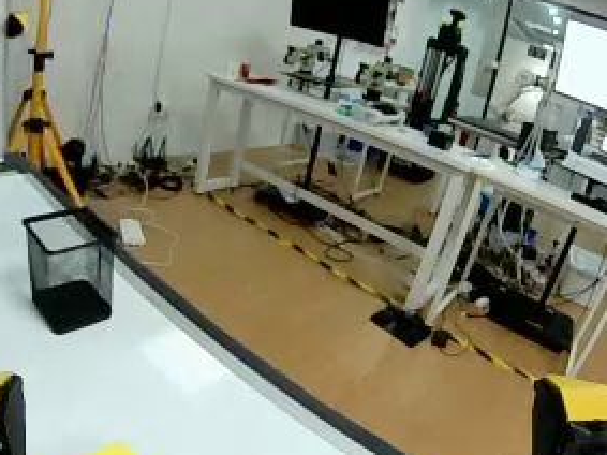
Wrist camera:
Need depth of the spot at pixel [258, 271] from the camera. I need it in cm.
211.5 centimetres
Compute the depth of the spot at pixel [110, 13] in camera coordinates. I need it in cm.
233.4 centimetres
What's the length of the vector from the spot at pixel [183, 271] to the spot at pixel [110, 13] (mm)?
1649 millimetres
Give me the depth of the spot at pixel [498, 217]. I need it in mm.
2799 millimetres
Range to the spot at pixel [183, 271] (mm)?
1961 millimetres
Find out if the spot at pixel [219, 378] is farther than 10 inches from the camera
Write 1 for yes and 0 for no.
1
